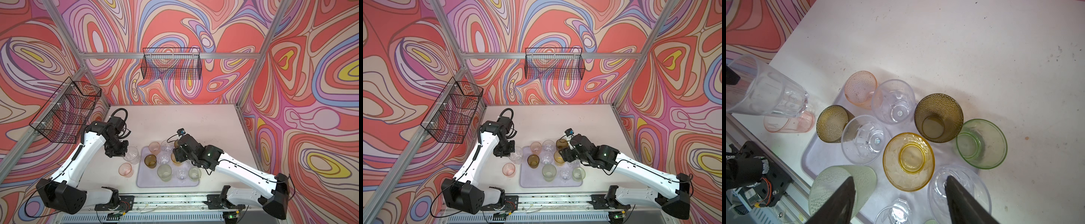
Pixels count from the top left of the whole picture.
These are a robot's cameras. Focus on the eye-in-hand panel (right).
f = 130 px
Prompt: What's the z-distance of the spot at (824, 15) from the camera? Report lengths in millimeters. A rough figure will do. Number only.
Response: 481

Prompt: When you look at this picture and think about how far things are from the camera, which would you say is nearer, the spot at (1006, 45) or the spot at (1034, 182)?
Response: spot at (1034, 182)

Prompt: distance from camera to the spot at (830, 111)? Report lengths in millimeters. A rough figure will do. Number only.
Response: 266

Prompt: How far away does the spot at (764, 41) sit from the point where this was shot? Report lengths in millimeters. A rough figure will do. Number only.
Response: 473

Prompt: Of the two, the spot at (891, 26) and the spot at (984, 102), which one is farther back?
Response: spot at (891, 26)

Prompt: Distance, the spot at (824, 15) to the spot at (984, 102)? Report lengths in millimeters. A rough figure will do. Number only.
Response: 614

